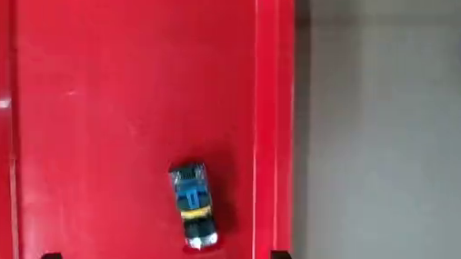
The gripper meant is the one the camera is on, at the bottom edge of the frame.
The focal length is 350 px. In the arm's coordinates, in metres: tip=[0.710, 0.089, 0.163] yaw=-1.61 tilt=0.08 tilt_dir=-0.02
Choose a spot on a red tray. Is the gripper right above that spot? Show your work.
Red tray: pixel (138, 121)
Where the gripper would land: (179, 195)
Error right in the picture ≈ -0.036 m
Error up in the picture ≈ 0.059 m
Picture right, in the arm's axes = (cos(yaw), sin(yaw)) = (cos(-1.61), sin(-1.61)) = (-0.039, -0.999)
Picture up, in the arm's axes = (-sin(yaw), cos(yaw)) = (0.999, -0.039)
Move = error right · picture right + error up · picture up = -0.036 · (-0.039, -0.999) + 0.059 · (0.999, -0.039) = (0.060, 0.034) m
Goal = tip + move = (0.710, 0.089) + (0.060, 0.034) = (0.770, 0.123) m
Distance to move = √(0.060² + 0.034²) = 0.069 m
Lined up (within 0.02 m)? 0.069 ≥ 0.02, so no
